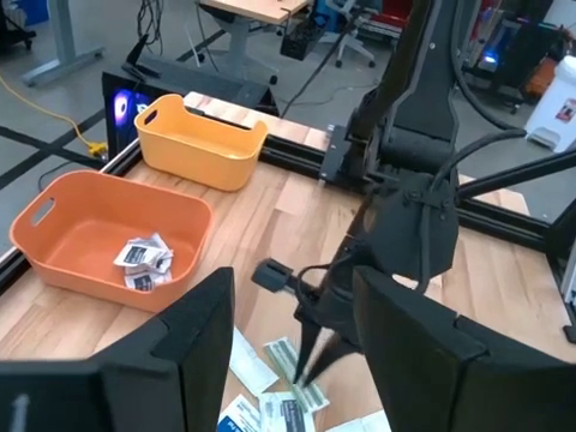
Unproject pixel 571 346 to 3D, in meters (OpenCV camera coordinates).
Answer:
(0.395, 0.182, 0.564)

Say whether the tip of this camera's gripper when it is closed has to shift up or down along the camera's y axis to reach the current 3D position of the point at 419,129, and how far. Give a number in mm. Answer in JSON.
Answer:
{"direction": "up", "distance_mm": 97}

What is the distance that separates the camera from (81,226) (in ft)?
1.655

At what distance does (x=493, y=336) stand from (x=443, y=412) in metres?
0.015

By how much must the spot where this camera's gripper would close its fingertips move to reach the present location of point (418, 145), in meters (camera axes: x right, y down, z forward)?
(0.110, -0.081, 0.236)

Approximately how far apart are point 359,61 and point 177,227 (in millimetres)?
3712

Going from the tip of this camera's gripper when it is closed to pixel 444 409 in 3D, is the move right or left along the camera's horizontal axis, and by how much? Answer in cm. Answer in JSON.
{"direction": "right", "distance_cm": 2.3}

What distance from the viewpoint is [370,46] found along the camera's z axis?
12.859 ft

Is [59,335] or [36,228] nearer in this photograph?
[59,335]

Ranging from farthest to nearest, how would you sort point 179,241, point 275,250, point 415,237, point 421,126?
point 275,250, point 179,241, point 421,126, point 415,237

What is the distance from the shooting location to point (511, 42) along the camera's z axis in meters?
3.366

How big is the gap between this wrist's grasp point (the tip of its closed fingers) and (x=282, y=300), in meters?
0.404

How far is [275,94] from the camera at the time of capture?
2.884 m

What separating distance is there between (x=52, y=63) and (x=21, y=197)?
1289mm

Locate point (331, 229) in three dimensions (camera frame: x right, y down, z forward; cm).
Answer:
(6.9, 2.2, 62.9)

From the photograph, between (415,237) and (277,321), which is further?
(277,321)

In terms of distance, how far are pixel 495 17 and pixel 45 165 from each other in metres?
3.678

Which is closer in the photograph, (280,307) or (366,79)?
(280,307)

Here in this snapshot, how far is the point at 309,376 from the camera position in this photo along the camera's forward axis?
0.386 metres

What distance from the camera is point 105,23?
10.289ft

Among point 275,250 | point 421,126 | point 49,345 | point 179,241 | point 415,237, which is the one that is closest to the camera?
point 415,237

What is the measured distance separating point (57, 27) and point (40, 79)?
375 mm

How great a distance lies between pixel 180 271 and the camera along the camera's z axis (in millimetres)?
494

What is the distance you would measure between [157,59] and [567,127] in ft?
10.115

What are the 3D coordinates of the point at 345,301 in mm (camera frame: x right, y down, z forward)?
(46, 70, 322)

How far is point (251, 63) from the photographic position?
3.158 meters

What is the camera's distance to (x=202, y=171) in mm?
615
